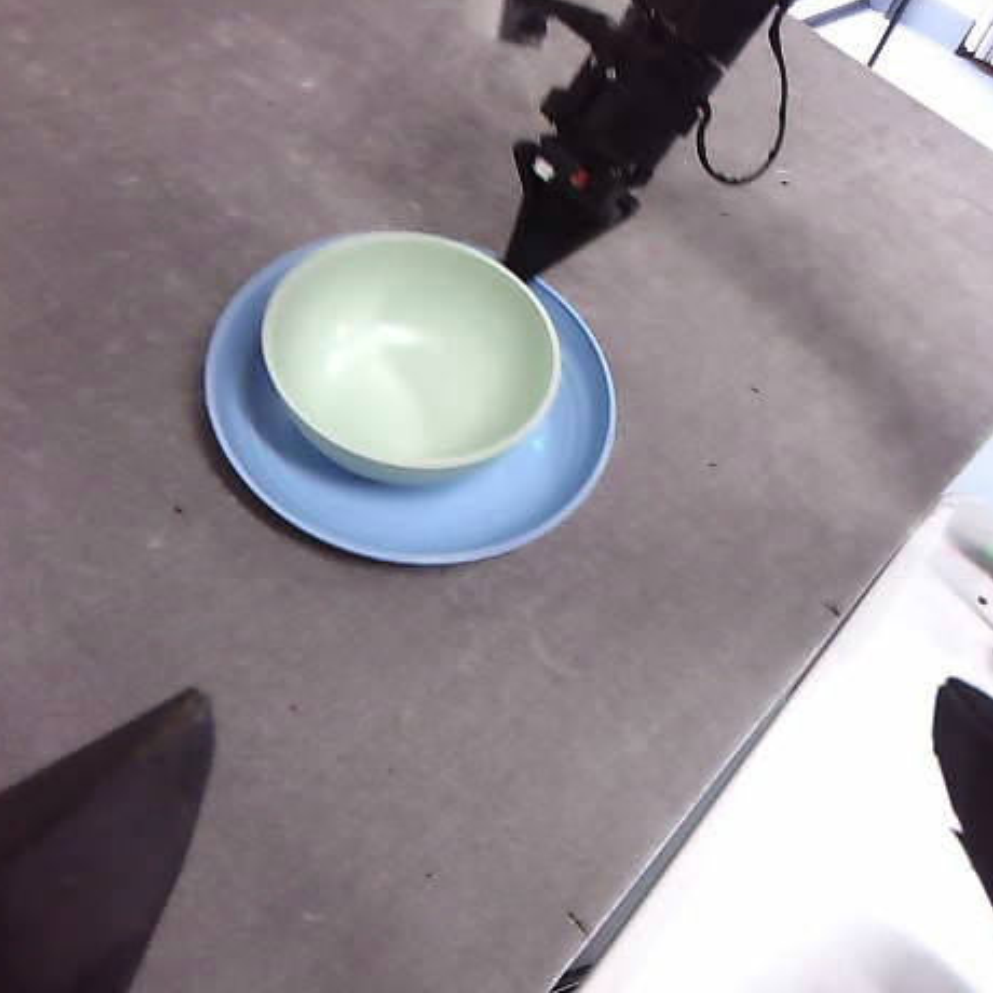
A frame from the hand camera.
Query: Is the straight-line distance between the gripper's fingertips and the bowl seen at (411, 350) at most 80 cm?
Result: Yes.
Query: Looking at the picture, is the bowl seen at (411, 350) down or up from the plate seen at (497, 508)? Just say which.
Result: up
Query: Going sideways, which direction moves the gripper away from the plate seen at (497, 508): right or left?
Result: right
